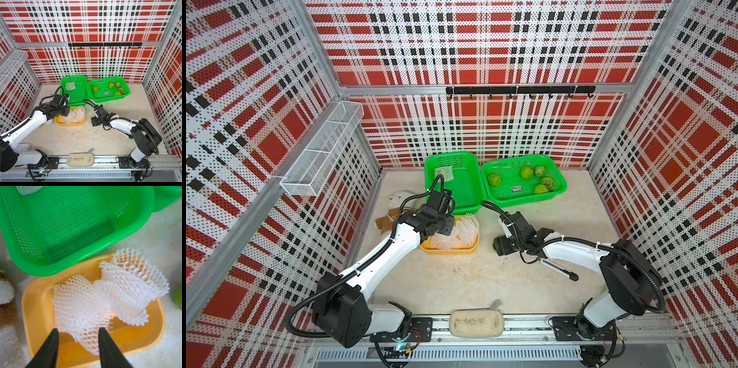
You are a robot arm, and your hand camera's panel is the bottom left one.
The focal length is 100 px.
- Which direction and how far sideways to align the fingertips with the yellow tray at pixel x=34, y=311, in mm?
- 93 mm to the left
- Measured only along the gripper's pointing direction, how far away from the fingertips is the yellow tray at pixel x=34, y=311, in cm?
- 10.2 cm
